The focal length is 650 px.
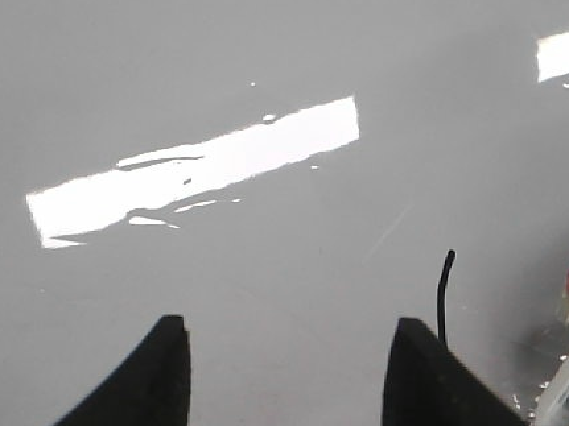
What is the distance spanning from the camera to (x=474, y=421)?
0.082 metres

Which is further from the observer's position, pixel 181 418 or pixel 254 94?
pixel 254 94

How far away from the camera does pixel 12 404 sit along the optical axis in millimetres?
218

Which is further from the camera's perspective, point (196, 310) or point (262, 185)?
point (262, 185)

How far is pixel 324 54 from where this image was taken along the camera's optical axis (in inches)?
11.90

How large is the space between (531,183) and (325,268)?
115 millimetres

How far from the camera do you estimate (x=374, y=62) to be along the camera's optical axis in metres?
0.309

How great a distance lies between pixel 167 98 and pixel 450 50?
0.482 feet

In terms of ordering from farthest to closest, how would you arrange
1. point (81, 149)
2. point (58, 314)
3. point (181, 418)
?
1. point (81, 149)
2. point (58, 314)
3. point (181, 418)

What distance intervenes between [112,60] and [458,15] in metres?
0.179

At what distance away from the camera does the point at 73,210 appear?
0.245 m

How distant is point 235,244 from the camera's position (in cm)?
25.7

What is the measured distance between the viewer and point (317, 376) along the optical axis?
0.808 ft

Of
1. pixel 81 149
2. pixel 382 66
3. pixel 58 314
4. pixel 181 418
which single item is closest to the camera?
pixel 181 418

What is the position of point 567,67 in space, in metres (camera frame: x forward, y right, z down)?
(0.341, 0.149, -0.077)

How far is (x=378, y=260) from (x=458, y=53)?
12.4cm

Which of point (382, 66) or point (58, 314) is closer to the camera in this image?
point (58, 314)

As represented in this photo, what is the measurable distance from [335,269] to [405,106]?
0.299 ft

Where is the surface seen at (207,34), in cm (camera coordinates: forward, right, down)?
(28.9, -3.4, -8.0)

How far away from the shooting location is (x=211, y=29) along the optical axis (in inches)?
11.45

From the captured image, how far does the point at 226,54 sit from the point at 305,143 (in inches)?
2.12

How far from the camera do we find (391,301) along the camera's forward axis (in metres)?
0.266

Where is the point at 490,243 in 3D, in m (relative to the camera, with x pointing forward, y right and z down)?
(0.289, 0.091, 0.013)
